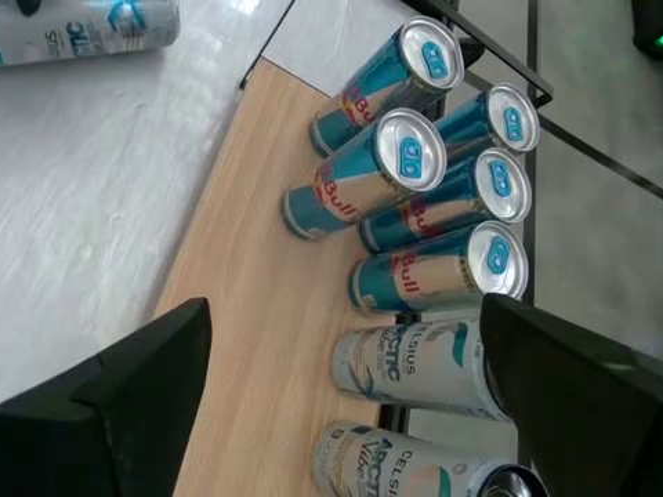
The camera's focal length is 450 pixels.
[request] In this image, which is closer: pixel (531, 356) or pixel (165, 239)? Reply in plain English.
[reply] Pixel (531, 356) is the nearer one.
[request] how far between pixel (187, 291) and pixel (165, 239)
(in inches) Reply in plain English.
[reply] Looks like 2.6 in.
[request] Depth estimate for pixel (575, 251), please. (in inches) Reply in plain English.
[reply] Maybe 76.8 in.
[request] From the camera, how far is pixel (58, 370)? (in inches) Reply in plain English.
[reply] Roughly 11.9 in.
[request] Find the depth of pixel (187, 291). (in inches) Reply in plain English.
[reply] That's 12.5 in.
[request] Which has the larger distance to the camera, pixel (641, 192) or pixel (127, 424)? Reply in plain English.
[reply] Probably pixel (641, 192).
